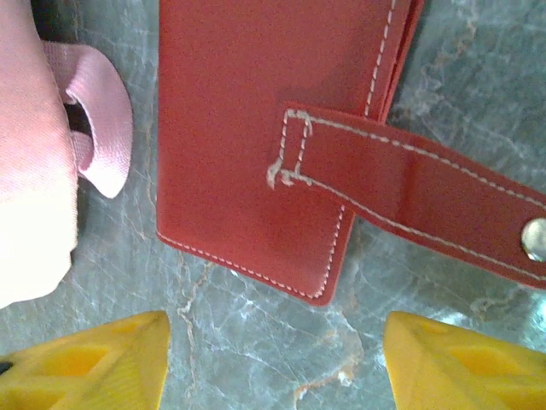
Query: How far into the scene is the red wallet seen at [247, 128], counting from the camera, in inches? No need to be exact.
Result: It's about 4 in away.
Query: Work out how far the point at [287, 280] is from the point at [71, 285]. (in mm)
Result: approx 174 mm
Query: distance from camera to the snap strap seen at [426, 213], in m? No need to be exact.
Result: I'd estimate 0.08 m.
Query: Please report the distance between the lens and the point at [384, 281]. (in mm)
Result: I'd estimate 105 mm.
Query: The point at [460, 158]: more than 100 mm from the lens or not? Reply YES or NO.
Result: NO
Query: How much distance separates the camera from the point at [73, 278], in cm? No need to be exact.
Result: Its depth is about 21 cm.
